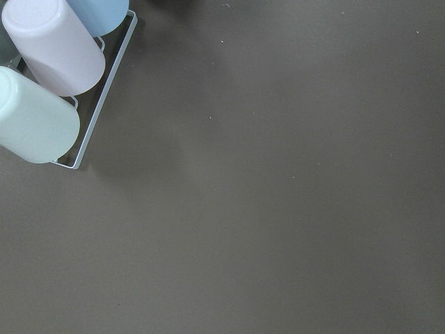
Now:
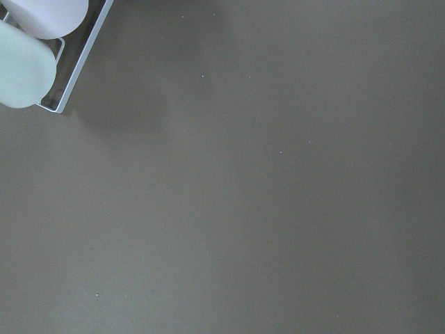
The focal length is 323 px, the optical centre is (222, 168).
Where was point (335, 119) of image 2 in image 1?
[337, 140]
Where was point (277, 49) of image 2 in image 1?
[274, 85]
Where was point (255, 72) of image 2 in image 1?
[257, 108]
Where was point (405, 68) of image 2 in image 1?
[389, 88]
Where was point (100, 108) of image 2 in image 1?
[115, 159]
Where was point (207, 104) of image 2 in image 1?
[218, 142]
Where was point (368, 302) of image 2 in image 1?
[406, 315]
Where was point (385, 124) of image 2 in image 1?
[382, 139]
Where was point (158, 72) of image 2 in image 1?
[168, 118]
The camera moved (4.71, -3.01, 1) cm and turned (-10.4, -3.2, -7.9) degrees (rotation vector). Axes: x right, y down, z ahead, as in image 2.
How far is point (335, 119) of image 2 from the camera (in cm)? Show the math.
In image 1: (337, 140)
Lens distortion: small
Corrected for the turn = (337, 140) rotated by (10.4, 3.2, 7.9) degrees = (369, 97)
Disparity in x = 369 - 335 = 34 px
Pixels from centre = 369 - 222 = 147 px
Depth = (focal length × move right - pixels from centre × move ahead) / disparity = (323 × 4.71 - 147 × 1) / 34 = (1521.33 - 147) / 34 = 1374.33 / 34 = 40.4 cm
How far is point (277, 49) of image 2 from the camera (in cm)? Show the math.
In image 1: (274, 85)
Lens distortion: small
Corrected for the turn = (274, 85) rotated by (10.4, 3.2, 7.9) degrees = (313, 28)
Disparity in x = 313 - 277 = 36 px
Pixels from centre = 313 - 222 = 91 px
Depth = (focal length × move right - pixels from centre × move ahead) / disparity = (323 × 4.71 - 91 × 1) / 36 = (1521.33 - 91) / 36 = 1430.33 / 36 = 39.7 cm
